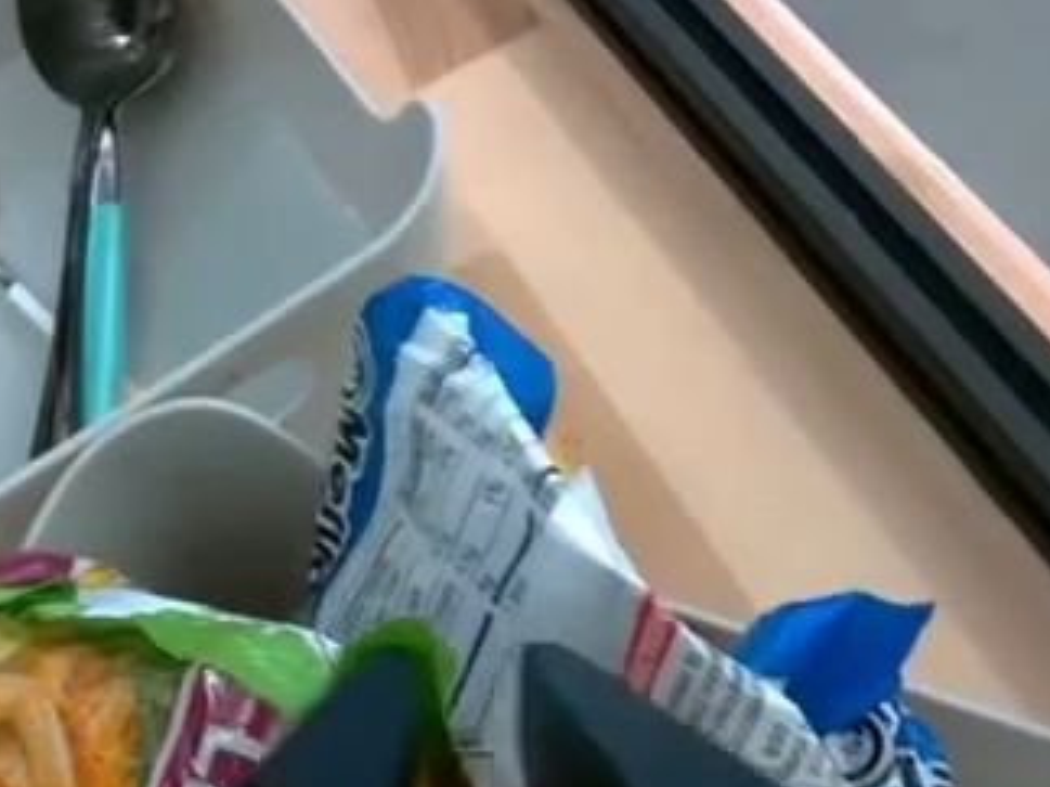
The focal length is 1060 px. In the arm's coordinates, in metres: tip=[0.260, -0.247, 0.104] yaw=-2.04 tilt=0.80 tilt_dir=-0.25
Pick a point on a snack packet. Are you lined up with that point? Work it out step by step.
Snack packet: at (466, 544)
Spot straight below the gripper: (505, 731)
Gap right in the image ≈ -0.004 m
Gap up in the image ≈ 0.023 m
Image right, in the arm's axes = (cos(yaw), sin(yaw)) = (cos(-2.04), sin(-2.04)) = (-0.452, -0.892)
Image up, in the arm's axes = (-sin(yaw), cos(yaw)) = (0.892, -0.452)
Move = gap right × image right + gap up × image up = -0.004 × (-0.452, -0.892) + 0.023 × (0.892, -0.452) = (0.022, -0.007) m
Goal = tip + move = (0.260, -0.247) + (0.022, -0.007) = (0.282, -0.254) m
Distance to move = √(0.022² + (-0.007)²) = 0.023 m
Lined up (within 0.02 m)? 0.023 ≥ 0.02, so no
